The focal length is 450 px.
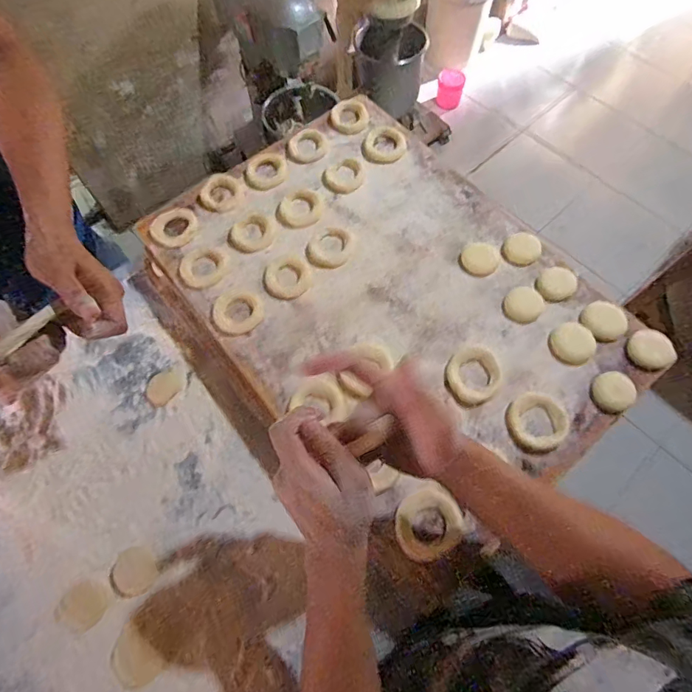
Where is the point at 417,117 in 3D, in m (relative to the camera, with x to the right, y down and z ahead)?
(0.298, -0.955, 1.863)

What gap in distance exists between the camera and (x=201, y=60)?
1.753m

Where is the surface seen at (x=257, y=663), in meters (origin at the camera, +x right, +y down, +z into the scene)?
(-0.093, 0.335, 0.469)

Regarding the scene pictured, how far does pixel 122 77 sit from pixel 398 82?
1.015 m

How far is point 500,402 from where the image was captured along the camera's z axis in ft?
1.728

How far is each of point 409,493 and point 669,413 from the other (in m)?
0.305

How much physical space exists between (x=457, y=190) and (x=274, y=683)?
0.652 metres

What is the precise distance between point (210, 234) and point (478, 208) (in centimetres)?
38.5

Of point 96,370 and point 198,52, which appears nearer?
point 96,370

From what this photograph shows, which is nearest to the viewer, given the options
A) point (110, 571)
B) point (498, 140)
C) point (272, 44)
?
point (110, 571)

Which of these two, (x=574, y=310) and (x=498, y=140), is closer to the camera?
(x=574, y=310)

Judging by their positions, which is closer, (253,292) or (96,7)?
(253,292)

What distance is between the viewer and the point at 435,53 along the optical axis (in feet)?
6.897

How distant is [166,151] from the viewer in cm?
182.9

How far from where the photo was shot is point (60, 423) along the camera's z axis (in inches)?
23.11

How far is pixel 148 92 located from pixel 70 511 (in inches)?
67.28

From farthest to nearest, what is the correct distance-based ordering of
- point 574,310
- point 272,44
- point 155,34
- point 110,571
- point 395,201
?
point 155,34 → point 272,44 → point 395,201 → point 574,310 → point 110,571

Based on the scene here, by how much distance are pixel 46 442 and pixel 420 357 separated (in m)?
0.491

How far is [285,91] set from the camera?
159.7cm

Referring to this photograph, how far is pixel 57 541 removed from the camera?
1.685 ft

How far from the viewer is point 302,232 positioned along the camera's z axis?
631 mm

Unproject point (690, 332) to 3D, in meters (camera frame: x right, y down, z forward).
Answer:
(1.128, -0.045, 1.460)

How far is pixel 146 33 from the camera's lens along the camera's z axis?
1.615 m
